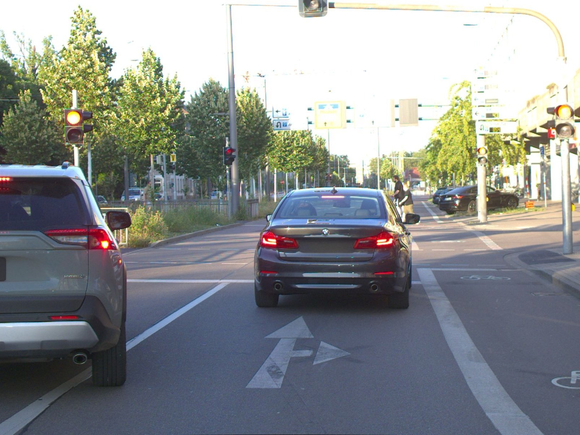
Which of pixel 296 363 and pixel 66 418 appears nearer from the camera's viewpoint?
pixel 66 418

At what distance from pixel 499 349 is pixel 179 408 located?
3.94 metres

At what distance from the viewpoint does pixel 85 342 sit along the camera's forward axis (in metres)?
8.15

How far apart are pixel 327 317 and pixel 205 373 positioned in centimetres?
413

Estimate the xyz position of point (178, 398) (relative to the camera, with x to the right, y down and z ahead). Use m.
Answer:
(-0.78, 1.26, 8.69)

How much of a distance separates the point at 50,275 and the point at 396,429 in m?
2.46

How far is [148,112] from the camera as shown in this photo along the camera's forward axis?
44435mm

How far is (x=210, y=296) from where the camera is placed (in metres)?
16.5

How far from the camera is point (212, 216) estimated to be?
44288mm

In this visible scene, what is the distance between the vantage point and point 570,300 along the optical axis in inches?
634

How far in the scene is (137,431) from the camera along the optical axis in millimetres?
7498

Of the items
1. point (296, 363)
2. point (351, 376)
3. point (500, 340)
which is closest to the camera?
point (351, 376)

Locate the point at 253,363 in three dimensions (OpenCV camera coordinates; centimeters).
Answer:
(-31, 122, 1042)

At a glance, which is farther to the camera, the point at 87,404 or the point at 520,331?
the point at 520,331

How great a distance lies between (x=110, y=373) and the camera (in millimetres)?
8869

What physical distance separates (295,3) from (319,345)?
15957 mm

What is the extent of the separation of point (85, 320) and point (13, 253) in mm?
642

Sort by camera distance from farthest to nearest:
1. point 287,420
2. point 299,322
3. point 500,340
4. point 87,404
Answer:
point 299,322
point 500,340
point 87,404
point 287,420

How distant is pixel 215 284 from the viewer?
18.4 m

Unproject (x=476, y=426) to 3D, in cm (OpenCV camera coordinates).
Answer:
(116, 130, 776)

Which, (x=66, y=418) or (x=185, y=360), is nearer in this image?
(x=66, y=418)

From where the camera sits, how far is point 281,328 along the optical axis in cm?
1286

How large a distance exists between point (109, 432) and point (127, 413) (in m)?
0.60
